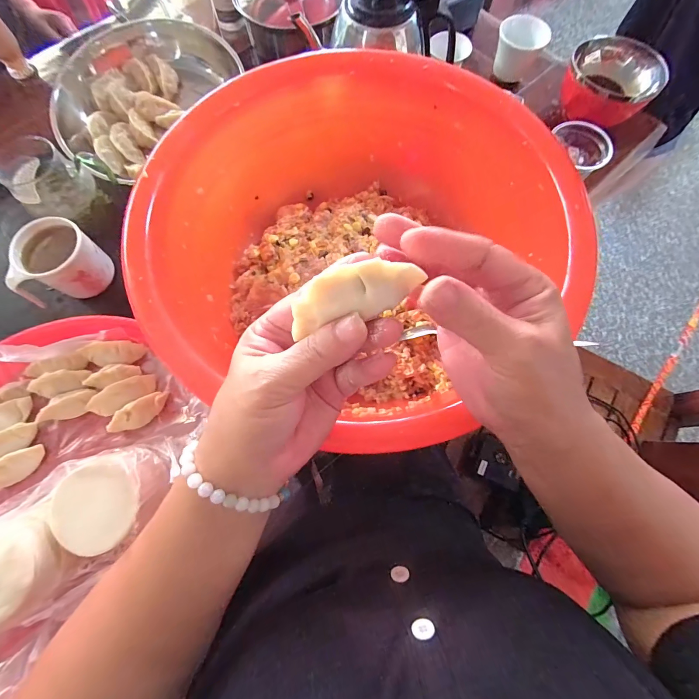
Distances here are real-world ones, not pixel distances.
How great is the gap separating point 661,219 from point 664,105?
67.0cm

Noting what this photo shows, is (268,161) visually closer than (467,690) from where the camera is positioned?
No

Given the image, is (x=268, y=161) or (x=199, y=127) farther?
(x=268, y=161)

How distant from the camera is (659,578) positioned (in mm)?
220

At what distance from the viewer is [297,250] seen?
37.6cm

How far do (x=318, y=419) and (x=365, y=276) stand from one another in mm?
97

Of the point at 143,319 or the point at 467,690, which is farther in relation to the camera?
the point at 143,319

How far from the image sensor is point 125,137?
47.8 cm

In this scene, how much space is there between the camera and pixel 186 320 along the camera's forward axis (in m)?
0.297

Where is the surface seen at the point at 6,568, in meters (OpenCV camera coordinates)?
(-0.269, 0.172, 0.261)

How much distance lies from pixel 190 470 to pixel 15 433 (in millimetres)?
314

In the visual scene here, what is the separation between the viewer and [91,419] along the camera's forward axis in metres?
0.372

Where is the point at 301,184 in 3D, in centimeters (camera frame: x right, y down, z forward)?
(-6.4, -22.1, 44.6)

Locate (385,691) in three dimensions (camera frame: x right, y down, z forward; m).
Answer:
(0.018, 0.165, 0.161)

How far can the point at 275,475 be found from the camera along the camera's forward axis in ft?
0.624

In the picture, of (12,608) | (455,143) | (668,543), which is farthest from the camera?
(455,143)

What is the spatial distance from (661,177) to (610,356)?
86.5 centimetres

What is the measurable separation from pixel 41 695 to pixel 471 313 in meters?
0.301

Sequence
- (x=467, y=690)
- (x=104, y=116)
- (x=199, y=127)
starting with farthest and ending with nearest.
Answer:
(x=104, y=116) > (x=199, y=127) > (x=467, y=690)

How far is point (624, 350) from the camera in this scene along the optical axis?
114.7 cm

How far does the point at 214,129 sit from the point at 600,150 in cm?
44.7

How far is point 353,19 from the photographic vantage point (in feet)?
1.249

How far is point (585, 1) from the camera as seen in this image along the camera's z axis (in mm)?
1741
